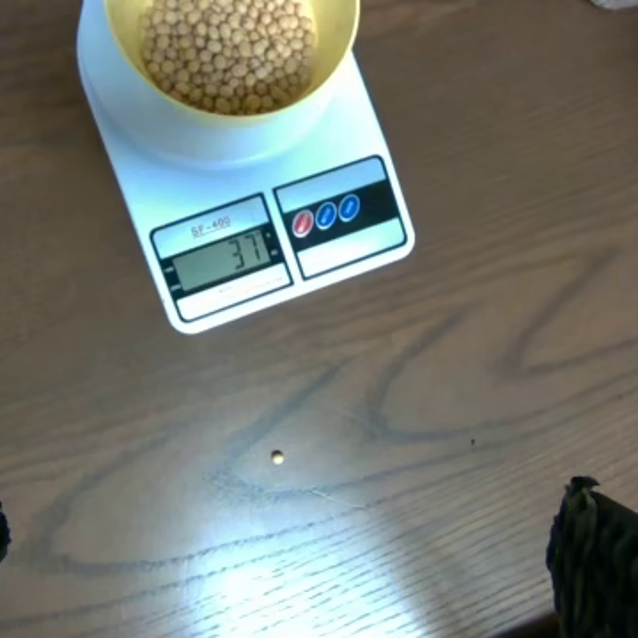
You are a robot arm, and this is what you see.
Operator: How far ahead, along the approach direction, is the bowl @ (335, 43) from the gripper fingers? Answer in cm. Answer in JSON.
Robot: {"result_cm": 25.0}
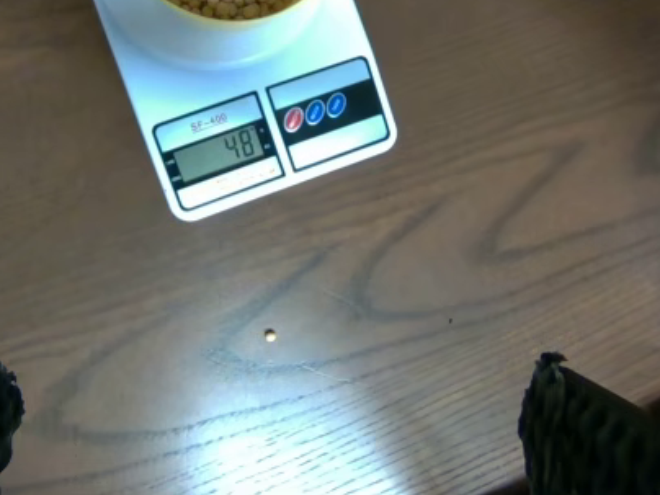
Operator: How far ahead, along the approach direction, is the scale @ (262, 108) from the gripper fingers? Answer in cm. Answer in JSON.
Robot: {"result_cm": 25.2}
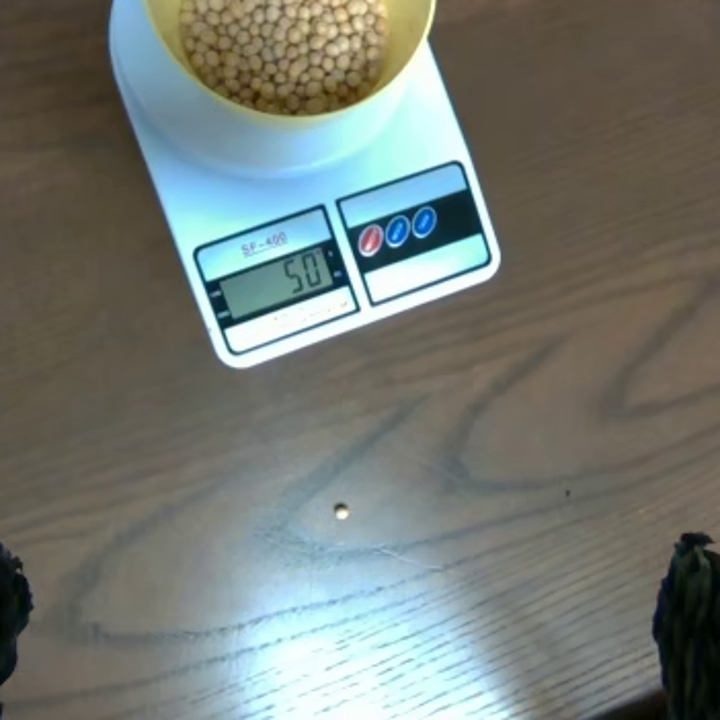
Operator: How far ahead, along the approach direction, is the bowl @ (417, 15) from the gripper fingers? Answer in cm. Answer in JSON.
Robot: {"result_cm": 24.8}
